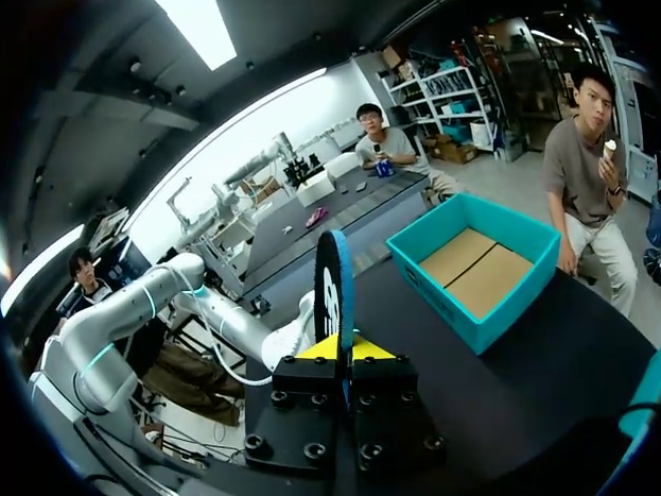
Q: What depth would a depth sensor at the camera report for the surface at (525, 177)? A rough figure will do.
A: 1.8 m
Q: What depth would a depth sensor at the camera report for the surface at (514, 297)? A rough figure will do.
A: 0.3 m
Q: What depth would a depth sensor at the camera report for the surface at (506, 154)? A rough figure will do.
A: 2.1 m
